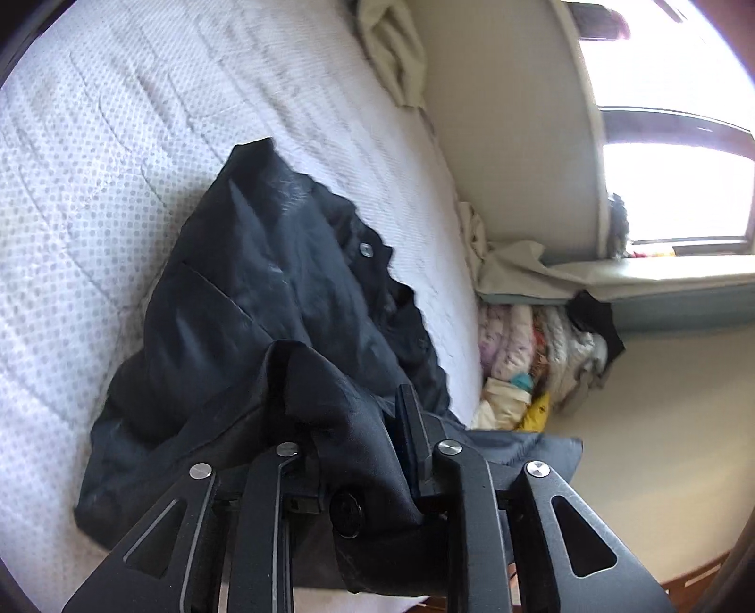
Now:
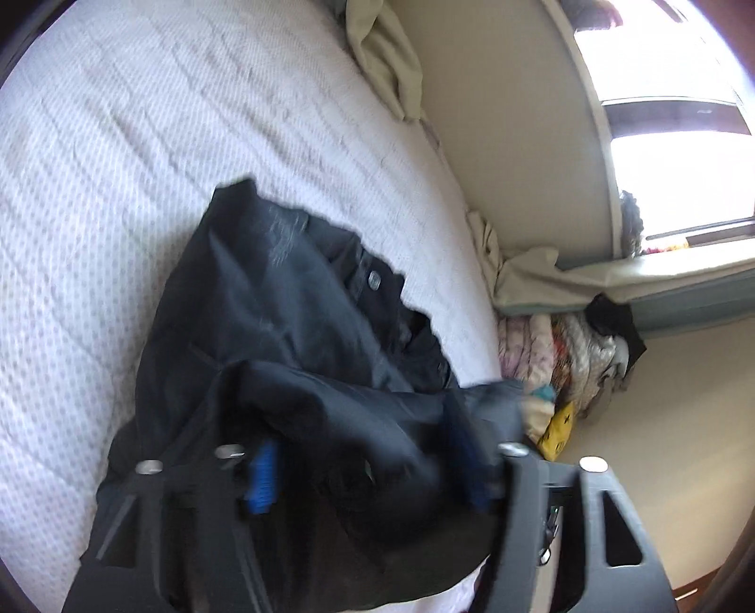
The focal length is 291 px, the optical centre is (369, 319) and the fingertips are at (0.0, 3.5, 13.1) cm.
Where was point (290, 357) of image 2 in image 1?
[293, 302]
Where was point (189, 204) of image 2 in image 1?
[203, 163]
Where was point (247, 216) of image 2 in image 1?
[265, 170]
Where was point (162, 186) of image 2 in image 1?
[179, 144]
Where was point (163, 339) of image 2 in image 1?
[178, 274]
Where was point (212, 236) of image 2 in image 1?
[232, 185]
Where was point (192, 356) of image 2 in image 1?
[208, 287]
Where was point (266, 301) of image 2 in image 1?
[277, 247]
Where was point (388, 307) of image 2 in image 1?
[377, 275]
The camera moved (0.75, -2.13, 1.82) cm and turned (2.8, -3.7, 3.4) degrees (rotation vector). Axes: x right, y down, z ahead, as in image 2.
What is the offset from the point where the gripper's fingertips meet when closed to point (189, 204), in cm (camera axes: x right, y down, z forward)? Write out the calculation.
Same point in image 1: (203, 163)
Lens distortion: too large to triangulate
Estimated depth ≈ 17.4 cm
Right of the camera ≈ -13.4 cm
Down from the camera ≈ -8.5 cm
Offset = (right, down, depth) − fingertips = (-13.4, -8.5, 17.4) − (0.0, 3.5, 13.1) = (-13.4, -12.0, 4.3) cm
Between the fingers? no
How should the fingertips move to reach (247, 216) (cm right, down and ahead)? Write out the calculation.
Same point in image 1: (265, 170)
Lens distortion: too large to triangulate
Estimated depth ≈ 14.0 cm
Right of the camera ≈ -6.6 cm
Down from the camera ≈ -5.6 cm
Offset = (right, down, depth) − fingertips = (-6.6, -5.6, 14.0) − (0.0, 3.5, 13.1) = (-6.6, -9.1, 0.9) cm
Between the fingers? no
